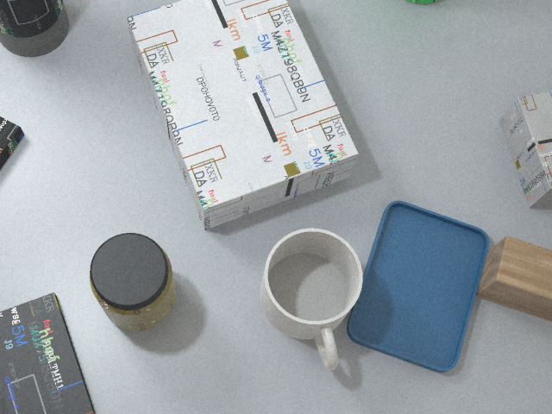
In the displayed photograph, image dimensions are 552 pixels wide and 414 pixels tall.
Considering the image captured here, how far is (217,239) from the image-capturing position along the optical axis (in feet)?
2.674

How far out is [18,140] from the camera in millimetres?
827

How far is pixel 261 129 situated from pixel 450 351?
0.912ft

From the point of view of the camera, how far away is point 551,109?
820 millimetres

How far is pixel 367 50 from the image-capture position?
0.895 metres

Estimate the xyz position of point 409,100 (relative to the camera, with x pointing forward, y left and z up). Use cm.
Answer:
(87.9, -14.1, 11.3)

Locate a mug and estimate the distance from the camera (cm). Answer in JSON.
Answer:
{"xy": [311, 287], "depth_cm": 80.2}

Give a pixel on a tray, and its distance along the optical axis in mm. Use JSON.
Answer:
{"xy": [419, 286], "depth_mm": 811}

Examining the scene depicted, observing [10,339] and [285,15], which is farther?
[285,15]

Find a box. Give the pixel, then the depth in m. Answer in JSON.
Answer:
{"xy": [241, 103], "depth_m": 0.793}

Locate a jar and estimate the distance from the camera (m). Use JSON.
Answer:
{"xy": [133, 281], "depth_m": 0.692}

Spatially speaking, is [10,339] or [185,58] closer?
[10,339]

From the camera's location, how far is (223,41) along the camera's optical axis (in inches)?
32.00

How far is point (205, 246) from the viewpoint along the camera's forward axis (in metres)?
0.812

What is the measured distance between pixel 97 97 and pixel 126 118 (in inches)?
1.51

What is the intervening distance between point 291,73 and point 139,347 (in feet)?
0.981

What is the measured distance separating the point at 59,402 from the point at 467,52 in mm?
553

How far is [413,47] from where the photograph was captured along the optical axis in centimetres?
90.0

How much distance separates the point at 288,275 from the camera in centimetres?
80.4

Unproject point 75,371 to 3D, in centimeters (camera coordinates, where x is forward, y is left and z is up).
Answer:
(74.9, 18.1, -14.9)
